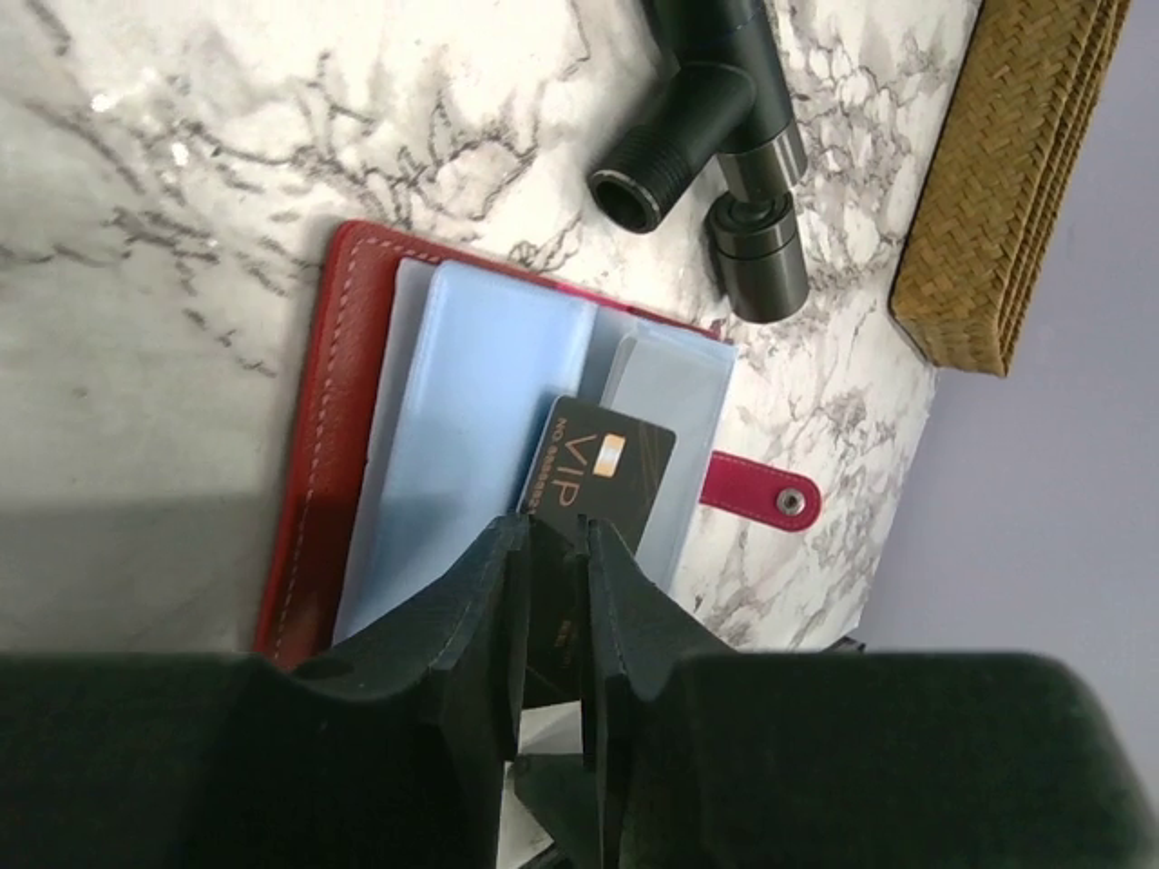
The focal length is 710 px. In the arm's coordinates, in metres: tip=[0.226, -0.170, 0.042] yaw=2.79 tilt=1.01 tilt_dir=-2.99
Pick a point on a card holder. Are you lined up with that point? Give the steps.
Card holder: at (339, 408)
Where the gripper would land, going straight down: (482, 504)
Offset right in the picture ≈ -0.029 m
Offset up in the picture ≈ 0.032 m
Picture right, in the arm's axes = (cos(yaw), sin(yaw)) = (cos(2.79), sin(2.79)) = (-0.939, 0.344)
Picture up, in the arm's axes = (-sin(yaw), cos(yaw)) = (-0.344, -0.939)
Move = offset right * picture right + offset up * picture up = -0.029 * (-0.939, 0.344) + 0.032 * (-0.344, -0.939) = (0.016, -0.040) m
Goal = tip + move = (0.226, -0.170) + (0.016, -0.040) = (0.242, -0.210) m
Distance to move = sqrt(0.016^2 + (-0.040)^2) = 0.043 m
Lined up (within 0.02 m)? 0.043 >= 0.02, so no
